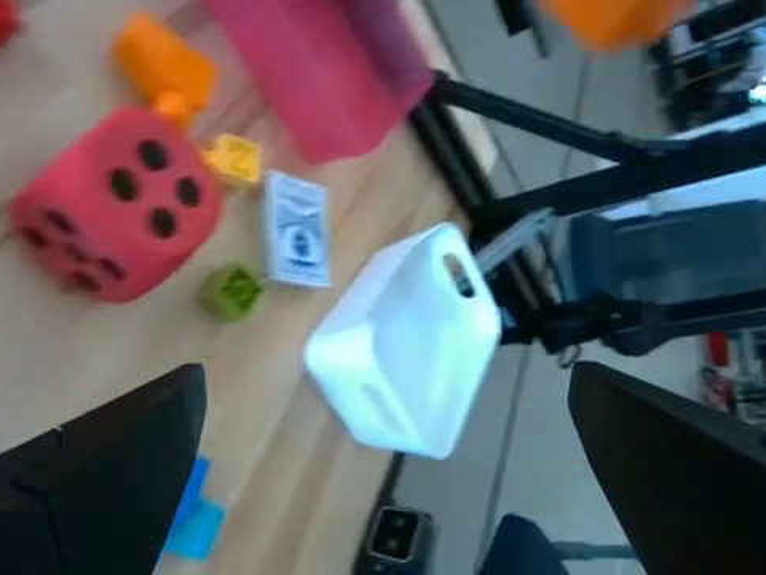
<question>Which of the green die @ (x=233, y=288) or the red die @ (x=115, y=213) could the wrist camera touch with a shorter straight move?</question>
<answer>the red die</answer>
<question>If one arm comes in from the left edge of the photo and another from the right, which arm is nearer to the red die @ (x=115, y=213), left or right?</question>
<answer>left</answer>
<question>If I tell a helper to swap the green die @ (x=233, y=288) with the red die @ (x=115, y=213), in which direction would they carry the red die @ (x=115, y=213) across the image, left or right?</question>
<answer>right</answer>
<question>For a time-of-flight sensor at the lens, would the green die @ (x=233, y=288) or the red die @ (x=115, y=213) return its echo later? Answer the red die @ (x=115, y=213) or the green die @ (x=233, y=288).</question>
<answer>the green die</answer>
